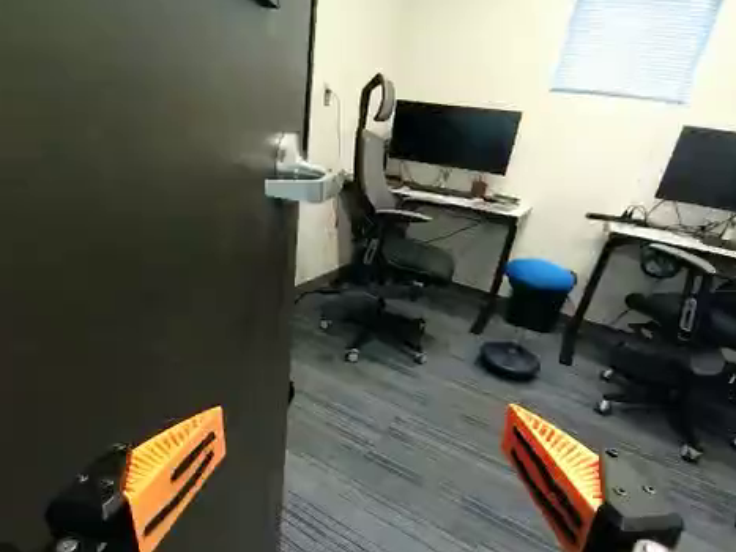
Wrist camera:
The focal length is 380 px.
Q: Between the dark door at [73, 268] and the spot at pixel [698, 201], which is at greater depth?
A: Farther: the spot at pixel [698, 201]
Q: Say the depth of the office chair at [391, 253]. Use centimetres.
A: Estimated at 190.9 cm.
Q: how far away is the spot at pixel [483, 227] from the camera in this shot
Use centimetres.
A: I'd say 283.9 cm.
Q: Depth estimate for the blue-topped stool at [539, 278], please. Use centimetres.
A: Around 176.5 cm.
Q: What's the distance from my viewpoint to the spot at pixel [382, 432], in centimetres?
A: It's roughly 144.1 cm from the lens.
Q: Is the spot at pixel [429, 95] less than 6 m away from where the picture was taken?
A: Yes.
